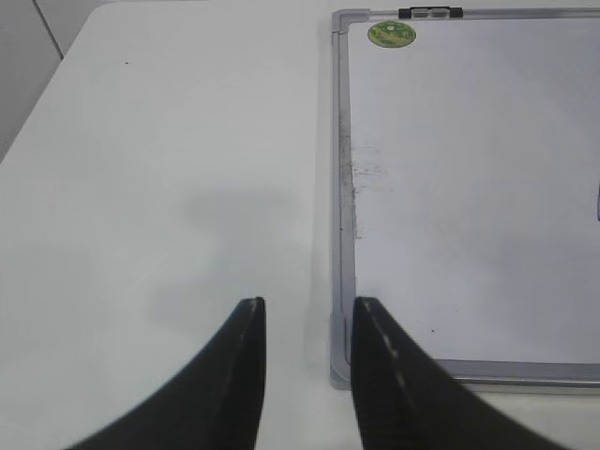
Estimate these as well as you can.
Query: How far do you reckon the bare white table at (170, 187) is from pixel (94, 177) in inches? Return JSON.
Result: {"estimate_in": 3.0}
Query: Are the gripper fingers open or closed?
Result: The gripper fingers are open, with a gap between them.
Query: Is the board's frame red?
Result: No, it's grey.
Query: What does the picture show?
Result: A grey-framed whiteboard with a small green, oval-shaped item and a dark marker-like object near its top edge lies on a white surface, with two dark gripper fingers in the foreground.
